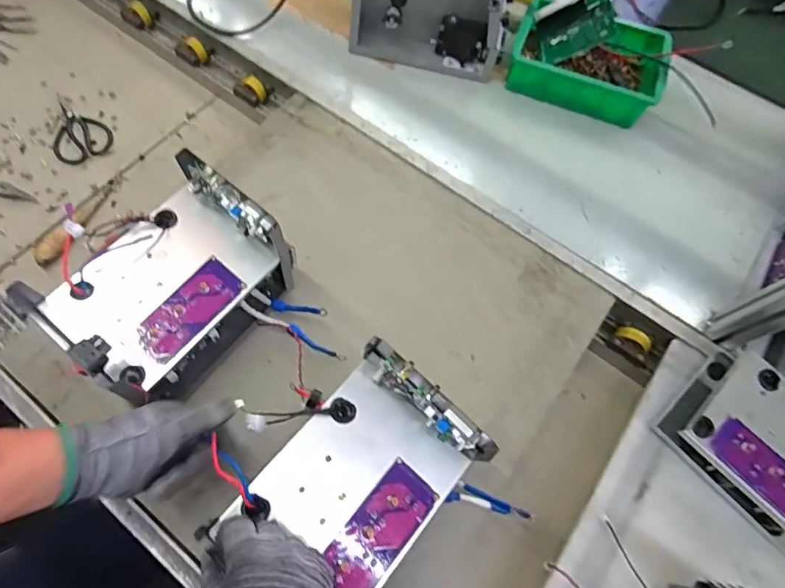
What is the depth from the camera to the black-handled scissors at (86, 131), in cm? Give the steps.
Edges: (62, 101), (62, 163)
Physical span parallel to the image plane ≈ 11.2 cm
Span in pixels = 163 - 101 = 62 px
Focal length ≈ 500 px
Distance from the camera = focal length × physical span / span in pixels = 500 × 11.2 / 62 = 90.3 cm
